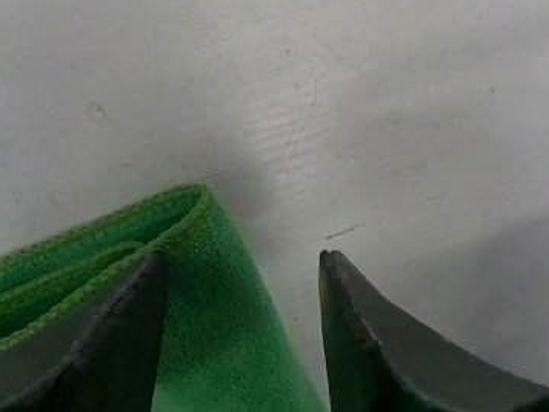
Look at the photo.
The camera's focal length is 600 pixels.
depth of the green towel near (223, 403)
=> Approx. 176mm
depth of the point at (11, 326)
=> Approx. 168mm
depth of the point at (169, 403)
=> Approx. 173mm
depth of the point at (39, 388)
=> Approx. 73mm
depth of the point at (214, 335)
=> Approx. 169mm
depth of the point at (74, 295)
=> Approx. 168mm
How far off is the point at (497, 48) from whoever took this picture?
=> Approx. 185mm
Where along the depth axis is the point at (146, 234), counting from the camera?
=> Approx. 170mm
